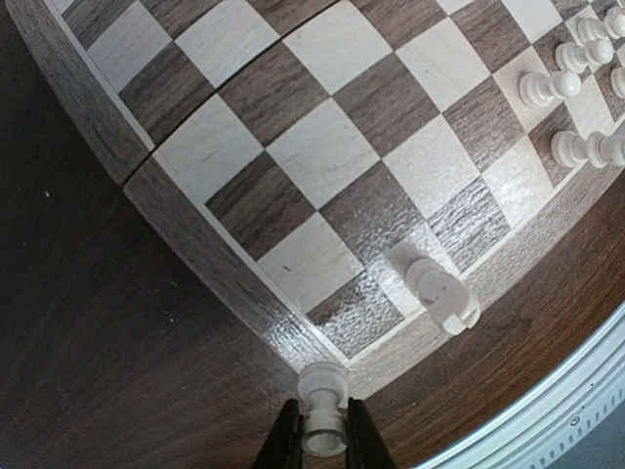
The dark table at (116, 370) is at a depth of 16 cm.
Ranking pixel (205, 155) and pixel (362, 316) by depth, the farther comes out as pixel (362, 316).
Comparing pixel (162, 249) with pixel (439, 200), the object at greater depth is pixel (162, 249).
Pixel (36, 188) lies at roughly 13 cm from the camera.
